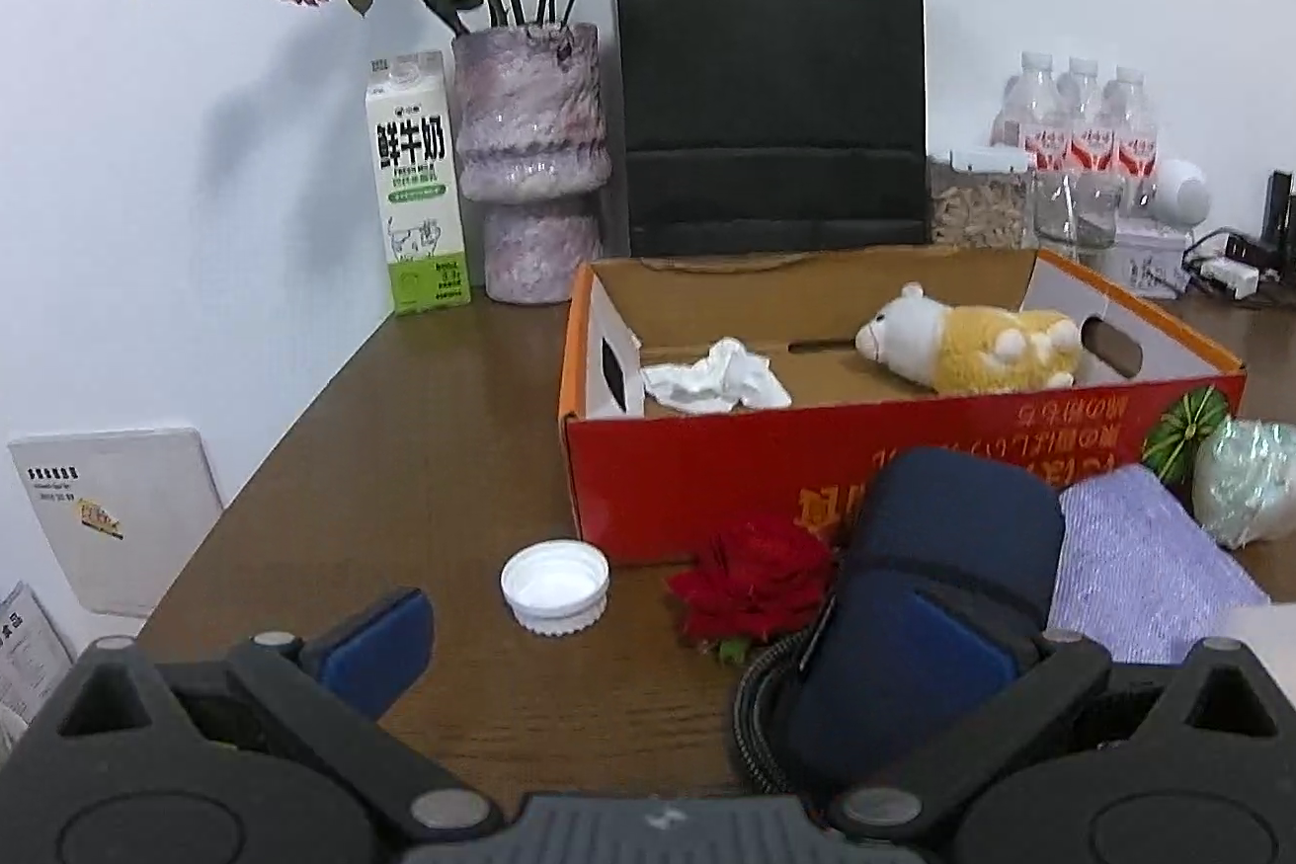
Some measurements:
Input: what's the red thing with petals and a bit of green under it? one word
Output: flower
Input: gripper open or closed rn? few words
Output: open, jaws wide apart
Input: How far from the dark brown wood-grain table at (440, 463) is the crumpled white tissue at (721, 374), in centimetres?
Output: Around 16.9 cm
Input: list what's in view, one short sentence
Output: There's a red box holding a plush toy and a crumpled tissue, plus a white cap or small dish, a red flower, a dark blue case, a purple cloth, a milk carton, a vase, a black chair and some bottles.
